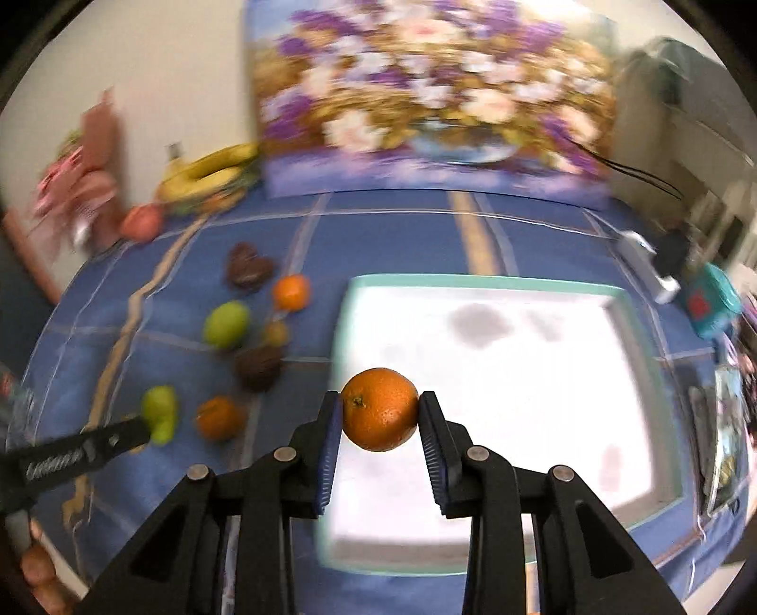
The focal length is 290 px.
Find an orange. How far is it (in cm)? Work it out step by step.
Pixel: (379, 400)
Endpoints: (379, 367), (379, 451)
Apparent size = 451 - 367 = 84 px
Actual size ≈ 3.7 cm
Distance = focal length · actual size / apparent size = 290 · 3.7 / 84 = 12.8 cm
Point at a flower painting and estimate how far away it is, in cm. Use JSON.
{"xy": [455, 94], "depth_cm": 30.1}
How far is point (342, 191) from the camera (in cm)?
41.8
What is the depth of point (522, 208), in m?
0.37
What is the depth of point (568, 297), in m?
0.25
